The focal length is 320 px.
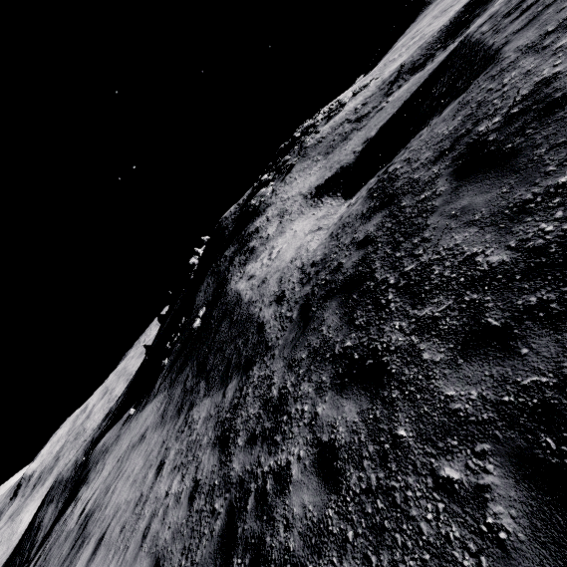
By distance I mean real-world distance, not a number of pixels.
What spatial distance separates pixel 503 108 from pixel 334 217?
7690 mm

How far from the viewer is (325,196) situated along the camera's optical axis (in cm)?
1719

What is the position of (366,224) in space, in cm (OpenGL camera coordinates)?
(178, 128, -688)

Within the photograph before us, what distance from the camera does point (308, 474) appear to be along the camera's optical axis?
355 centimetres

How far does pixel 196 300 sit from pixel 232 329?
18.3m

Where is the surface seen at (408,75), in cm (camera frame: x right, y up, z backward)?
(783, 1317, -1991)

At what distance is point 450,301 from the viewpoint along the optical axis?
3188 mm

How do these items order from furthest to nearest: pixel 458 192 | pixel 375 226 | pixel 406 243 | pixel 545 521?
pixel 375 226
pixel 406 243
pixel 458 192
pixel 545 521

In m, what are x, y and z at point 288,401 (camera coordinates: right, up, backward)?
(0.07, -1.84, -5.08)

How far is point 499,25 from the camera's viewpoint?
7400 millimetres

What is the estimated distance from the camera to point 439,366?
284 cm

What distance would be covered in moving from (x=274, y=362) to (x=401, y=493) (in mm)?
4448

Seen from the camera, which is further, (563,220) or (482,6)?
(482,6)

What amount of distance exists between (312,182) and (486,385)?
20676 mm

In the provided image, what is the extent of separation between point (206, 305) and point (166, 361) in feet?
20.6

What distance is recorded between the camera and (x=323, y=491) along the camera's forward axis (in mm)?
3198

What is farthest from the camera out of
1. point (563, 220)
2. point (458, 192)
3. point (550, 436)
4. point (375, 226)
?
point (375, 226)

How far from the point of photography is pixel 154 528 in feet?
21.8

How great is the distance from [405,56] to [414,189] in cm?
2918

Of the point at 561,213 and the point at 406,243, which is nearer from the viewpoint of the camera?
the point at 561,213

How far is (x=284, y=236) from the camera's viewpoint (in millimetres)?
17038

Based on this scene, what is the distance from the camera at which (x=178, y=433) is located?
1010 centimetres

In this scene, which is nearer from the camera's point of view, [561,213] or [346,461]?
[561,213]
